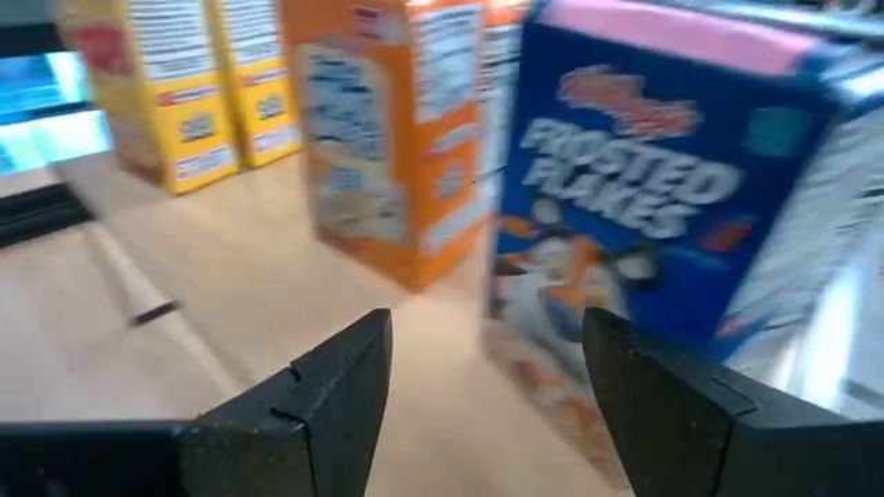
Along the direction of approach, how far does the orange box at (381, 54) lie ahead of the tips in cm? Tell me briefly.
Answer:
Something like 6.7 cm.
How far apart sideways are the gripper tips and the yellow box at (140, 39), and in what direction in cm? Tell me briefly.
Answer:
Close to 16.3 cm left.
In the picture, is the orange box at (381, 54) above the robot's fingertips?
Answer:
Yes.
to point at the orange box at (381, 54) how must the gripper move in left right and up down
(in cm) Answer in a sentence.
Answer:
You'd go 3.4 cm left and 6.4 cm up.
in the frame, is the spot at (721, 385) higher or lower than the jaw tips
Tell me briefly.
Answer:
The spot at (721, 385) is lower in the frame.
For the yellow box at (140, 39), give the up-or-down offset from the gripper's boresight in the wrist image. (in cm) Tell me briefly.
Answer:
7.5 cm up in the tool frame.
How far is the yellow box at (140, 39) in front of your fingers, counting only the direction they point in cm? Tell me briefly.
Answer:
Around 14.3 cm to go.
